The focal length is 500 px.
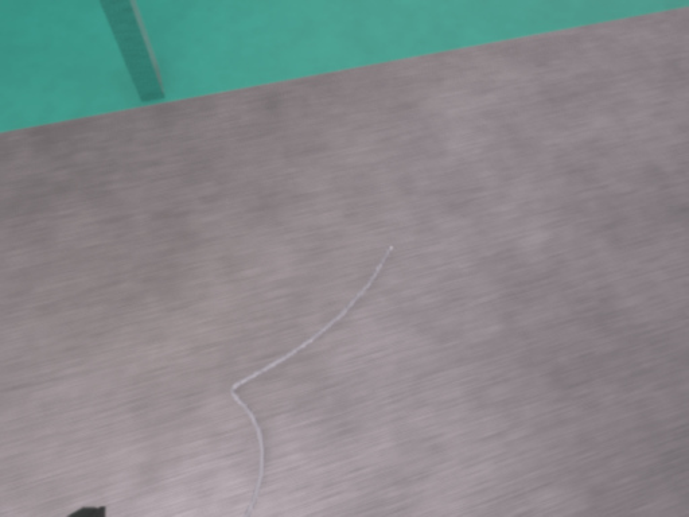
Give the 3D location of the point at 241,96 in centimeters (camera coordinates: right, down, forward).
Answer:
(-9.8, -15.5, 48.1)

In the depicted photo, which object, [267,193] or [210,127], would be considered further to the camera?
[210,127]

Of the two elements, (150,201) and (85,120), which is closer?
(150,201)

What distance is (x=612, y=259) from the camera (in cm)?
41.0

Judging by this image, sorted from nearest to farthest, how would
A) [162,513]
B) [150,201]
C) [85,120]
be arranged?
[162,513], [150,201], [85,120]

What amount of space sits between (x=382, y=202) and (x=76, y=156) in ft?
0.884

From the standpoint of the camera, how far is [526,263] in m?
0.405

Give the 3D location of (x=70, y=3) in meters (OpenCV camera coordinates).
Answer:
(-0.994, -0.925, 1.831)

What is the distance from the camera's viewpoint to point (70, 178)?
0.428 m

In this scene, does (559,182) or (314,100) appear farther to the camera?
(314,100)

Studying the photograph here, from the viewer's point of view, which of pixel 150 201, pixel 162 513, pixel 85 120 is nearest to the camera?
pixel 162 513

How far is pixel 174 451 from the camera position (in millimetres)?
327

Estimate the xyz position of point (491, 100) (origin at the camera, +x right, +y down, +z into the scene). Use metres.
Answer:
(0.144, -0.154, 0.492)

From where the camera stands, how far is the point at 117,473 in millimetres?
320

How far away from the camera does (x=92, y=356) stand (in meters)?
0.355

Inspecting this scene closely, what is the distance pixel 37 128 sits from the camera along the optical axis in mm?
452

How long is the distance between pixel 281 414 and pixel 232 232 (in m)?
0.151

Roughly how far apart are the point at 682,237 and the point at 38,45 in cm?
198.7

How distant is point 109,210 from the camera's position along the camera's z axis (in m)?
0.414

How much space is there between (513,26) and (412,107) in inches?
65.14

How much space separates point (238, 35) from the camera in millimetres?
1783

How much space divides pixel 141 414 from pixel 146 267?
0.367ft

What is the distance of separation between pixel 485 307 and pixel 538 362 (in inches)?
2.14
